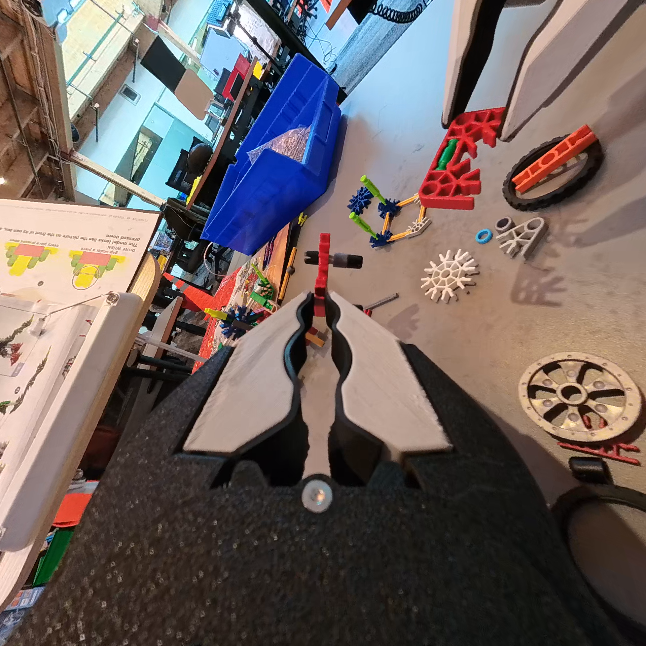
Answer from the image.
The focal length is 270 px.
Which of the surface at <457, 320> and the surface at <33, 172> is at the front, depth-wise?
the surface at <457, 320>
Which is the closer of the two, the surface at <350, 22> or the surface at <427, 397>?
the surface at <427, 397>
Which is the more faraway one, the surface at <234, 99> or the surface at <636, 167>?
the surface at <234, 99>
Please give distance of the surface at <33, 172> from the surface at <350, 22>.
5.968 m
